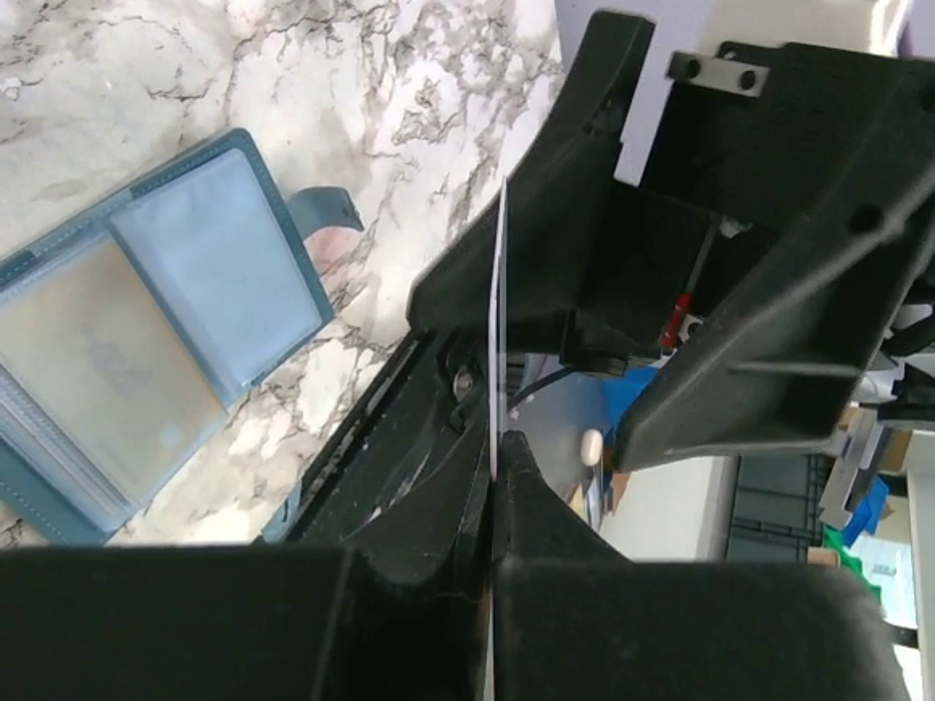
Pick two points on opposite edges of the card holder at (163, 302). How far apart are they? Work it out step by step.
Real span: about 9.7 cm
Edges: (67, 224), (202, 442)
Apparent span = sqrt((202 - 67)^2 + (442 - 224)^2) = 256 px
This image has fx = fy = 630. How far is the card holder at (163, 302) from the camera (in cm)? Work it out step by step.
Distance from the camera = focal length * real span / apparent span = 630 * 9.7 / 256 = 23.9 cm
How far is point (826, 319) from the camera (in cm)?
17.0
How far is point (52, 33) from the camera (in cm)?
21.1
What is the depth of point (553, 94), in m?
0.644
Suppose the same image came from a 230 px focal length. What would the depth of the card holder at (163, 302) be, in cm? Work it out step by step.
Distance from the camera = focal length * real span / apparent span = 230 * 9.7 / 256 = 8.7 cm
